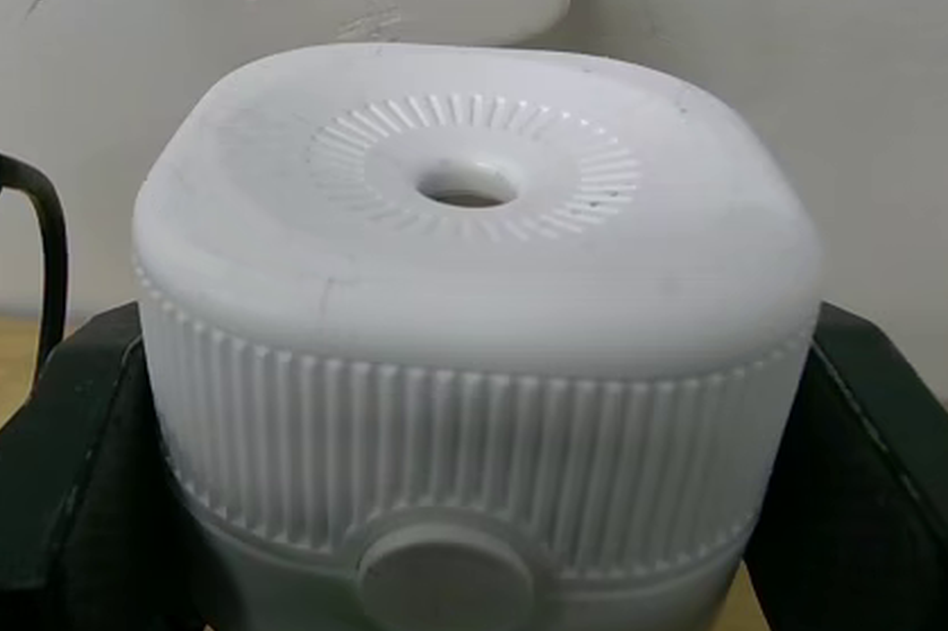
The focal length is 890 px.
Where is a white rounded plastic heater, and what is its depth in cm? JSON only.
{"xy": [483, 301], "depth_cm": 6.0}
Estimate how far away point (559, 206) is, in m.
0.073
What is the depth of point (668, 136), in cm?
8.3
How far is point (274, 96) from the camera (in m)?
0.090
